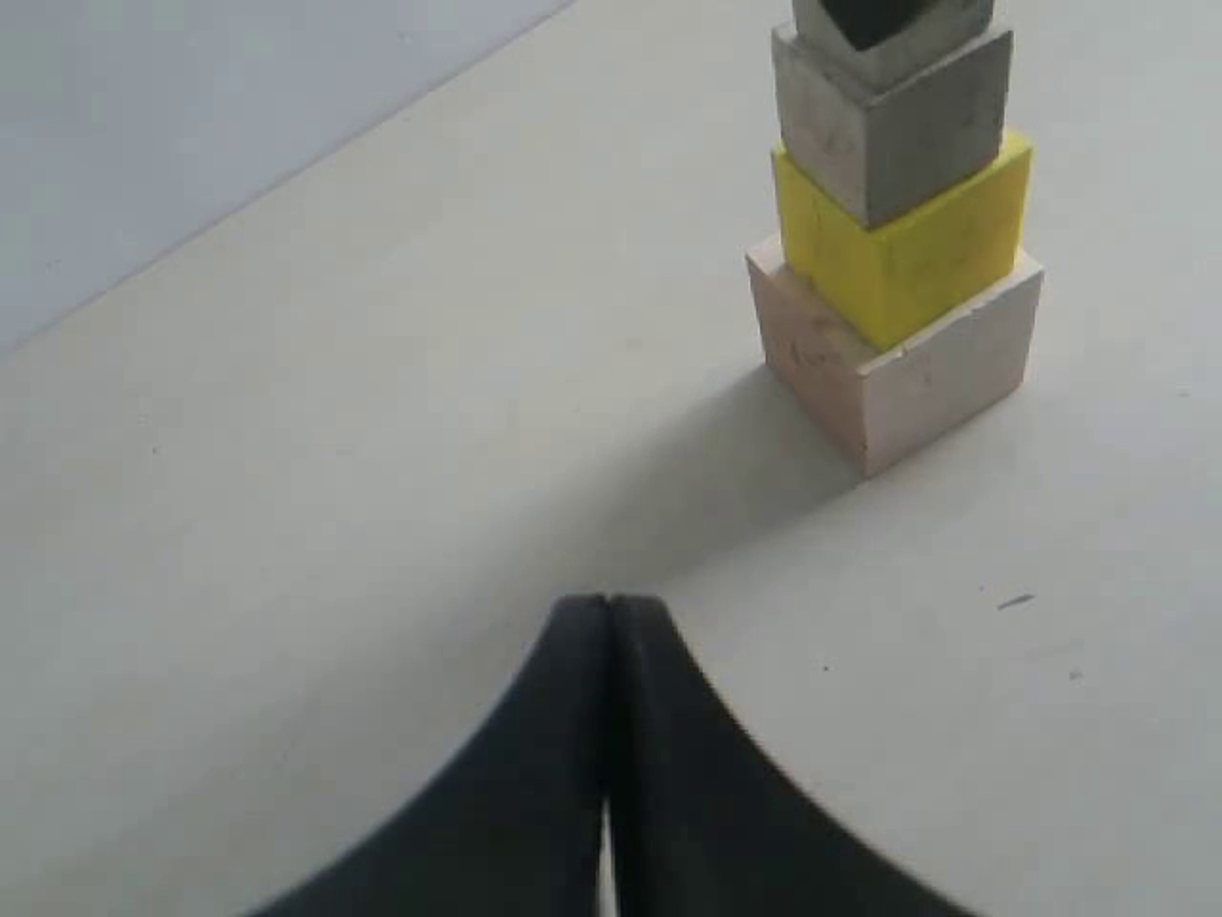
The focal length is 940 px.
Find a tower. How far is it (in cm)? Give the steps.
Position in the image: (898, 365)
Edge pixels: (774, 237), (1018, 237)
Size in pixels = 1018 - 774 = 244 px
Actual size ≈ 8.7 cm
Depth = focal length · actual size / size in pixels = 940 · 8.7 / 244 = 33.5 cm
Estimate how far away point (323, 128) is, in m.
0.62
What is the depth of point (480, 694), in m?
0.40
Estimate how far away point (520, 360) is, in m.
0.49
